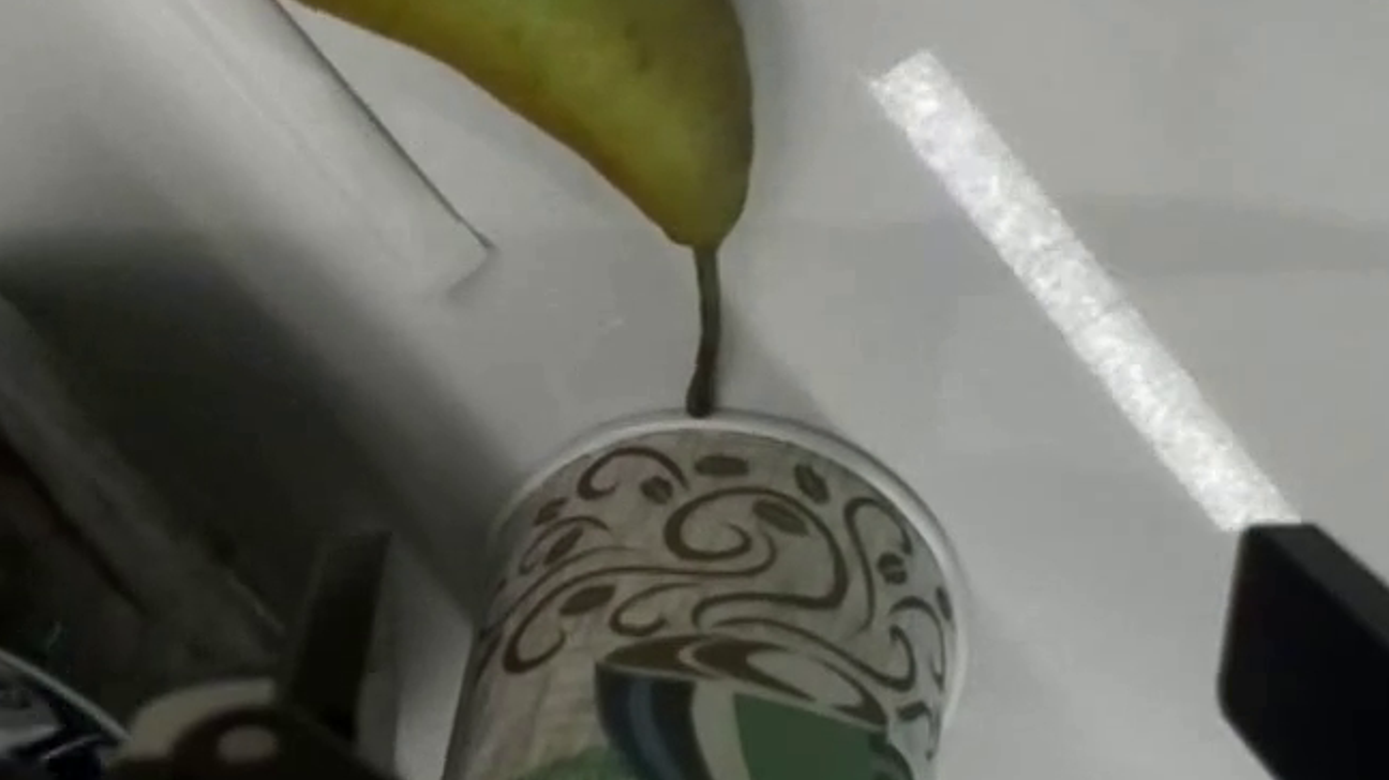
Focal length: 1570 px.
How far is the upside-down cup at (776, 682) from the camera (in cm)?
23.7
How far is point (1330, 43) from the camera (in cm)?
21.6
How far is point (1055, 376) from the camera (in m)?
0.247
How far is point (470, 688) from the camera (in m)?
0.240
